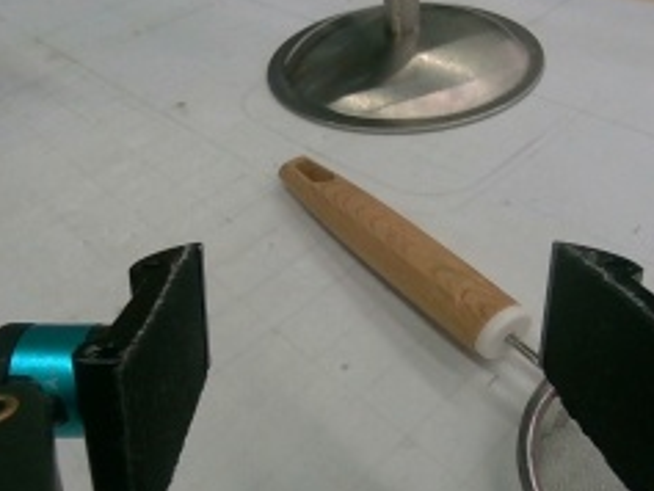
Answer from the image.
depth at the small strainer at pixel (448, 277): 18.5 cm.
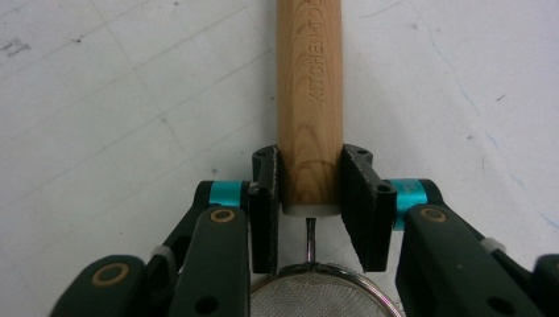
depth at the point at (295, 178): 8.6 cm.
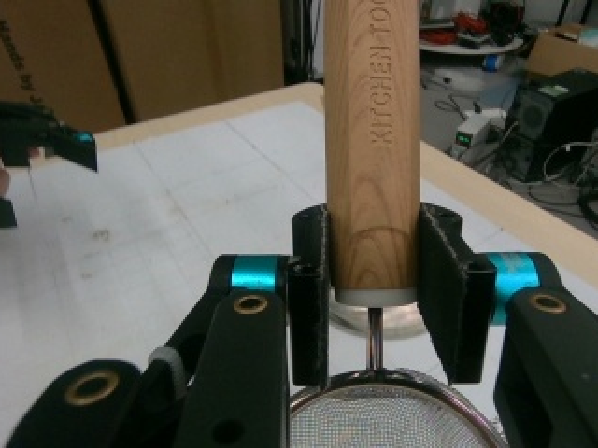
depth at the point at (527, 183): 155.7 cm.
